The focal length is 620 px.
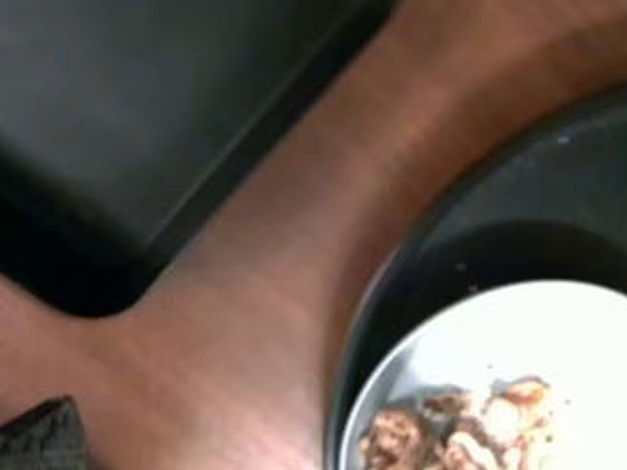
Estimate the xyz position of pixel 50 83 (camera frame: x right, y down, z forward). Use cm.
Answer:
(-10.4, -6.1, 25.9)

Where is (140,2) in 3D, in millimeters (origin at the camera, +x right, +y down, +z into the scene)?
(-67, -91, 250)

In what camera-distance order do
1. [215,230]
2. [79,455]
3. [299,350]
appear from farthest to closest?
[299,350]
[215,230]
[79,455]

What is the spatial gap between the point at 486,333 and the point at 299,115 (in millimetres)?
140

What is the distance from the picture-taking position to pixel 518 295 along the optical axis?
28.7 centimetres

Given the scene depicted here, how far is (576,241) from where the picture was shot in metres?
0.29

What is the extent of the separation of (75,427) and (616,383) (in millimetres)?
286

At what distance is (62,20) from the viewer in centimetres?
25.2

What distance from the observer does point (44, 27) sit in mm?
252

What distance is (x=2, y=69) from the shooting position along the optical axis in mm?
257

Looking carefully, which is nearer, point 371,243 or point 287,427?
point 371,243

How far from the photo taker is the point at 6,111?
262 millimetres

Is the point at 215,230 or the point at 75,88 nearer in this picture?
the point at 75,88

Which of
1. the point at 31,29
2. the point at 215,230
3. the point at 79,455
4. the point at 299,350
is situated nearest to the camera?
the point at 79,455

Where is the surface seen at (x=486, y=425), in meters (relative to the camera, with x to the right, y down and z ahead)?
(0.087, 0.095, 0.306)

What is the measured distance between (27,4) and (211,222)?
0.11 meters

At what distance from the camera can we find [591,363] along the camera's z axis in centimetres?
30.3

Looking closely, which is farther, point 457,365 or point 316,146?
point 457,365

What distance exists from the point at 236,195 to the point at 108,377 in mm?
106

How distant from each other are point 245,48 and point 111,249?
0.341 ft

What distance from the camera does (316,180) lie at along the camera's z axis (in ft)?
0.91

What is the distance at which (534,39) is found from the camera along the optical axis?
261 millimetres

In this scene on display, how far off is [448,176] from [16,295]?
198 millimetres
